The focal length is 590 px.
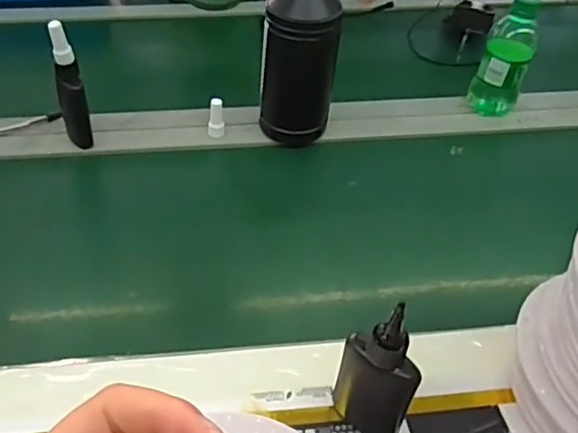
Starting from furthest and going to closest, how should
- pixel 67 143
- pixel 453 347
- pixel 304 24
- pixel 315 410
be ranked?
pixel 67 143 → pixel 304 24 → pixel 453 347 → pixel 315 410

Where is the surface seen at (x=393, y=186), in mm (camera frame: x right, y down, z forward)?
(127, -37, 746)

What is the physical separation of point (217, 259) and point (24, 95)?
0.737 m

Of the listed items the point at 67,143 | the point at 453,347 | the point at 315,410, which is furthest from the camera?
the point at 67,143

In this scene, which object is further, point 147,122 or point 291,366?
point 147,122

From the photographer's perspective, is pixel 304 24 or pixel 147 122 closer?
pixel 304 24

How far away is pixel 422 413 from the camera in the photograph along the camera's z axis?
50.3cm

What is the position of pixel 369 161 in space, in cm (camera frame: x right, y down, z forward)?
(9.9, -6.9, 74.9)

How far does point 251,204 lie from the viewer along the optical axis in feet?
2.410

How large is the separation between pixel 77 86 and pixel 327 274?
37.5 centimetres

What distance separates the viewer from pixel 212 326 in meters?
0.713

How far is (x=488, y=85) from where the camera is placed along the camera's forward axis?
2.645 feet

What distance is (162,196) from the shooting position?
0.715 metres

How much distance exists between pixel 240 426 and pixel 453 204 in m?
0.409

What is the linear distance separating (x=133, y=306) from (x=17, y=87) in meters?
0.727

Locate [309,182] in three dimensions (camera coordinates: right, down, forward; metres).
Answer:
(0.024, -0.043, 0.742)

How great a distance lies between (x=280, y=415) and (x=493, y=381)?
187 millimetres

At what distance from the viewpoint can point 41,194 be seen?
26.88 inches

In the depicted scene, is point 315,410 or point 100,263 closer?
point 315,410

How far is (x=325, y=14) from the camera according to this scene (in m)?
0.649

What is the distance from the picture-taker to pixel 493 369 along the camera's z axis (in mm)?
536

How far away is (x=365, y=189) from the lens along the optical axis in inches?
29.31

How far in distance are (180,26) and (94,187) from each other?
0.501 m
